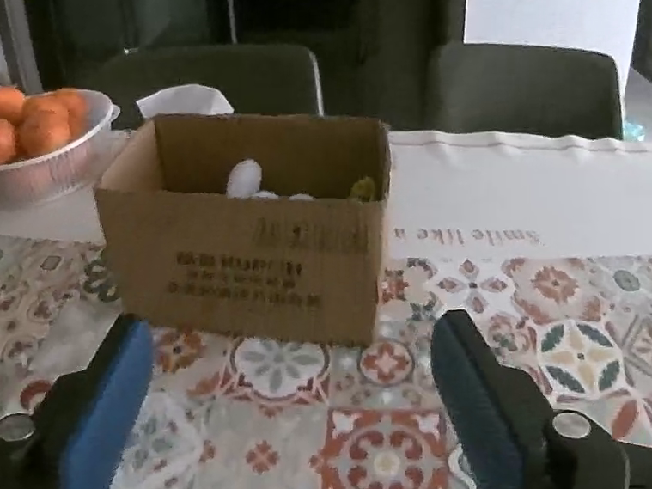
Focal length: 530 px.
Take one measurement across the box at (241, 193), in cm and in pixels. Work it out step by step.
True span: about 21.0 cm
Opposite edges: (230, 336), (248, 114)
Span in pixels = sqrt((248 - 230)^2 + (336 - 114)^2) = 223 px
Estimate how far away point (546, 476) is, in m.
0.072
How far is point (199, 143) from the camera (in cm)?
52.7
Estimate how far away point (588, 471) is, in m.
0.067
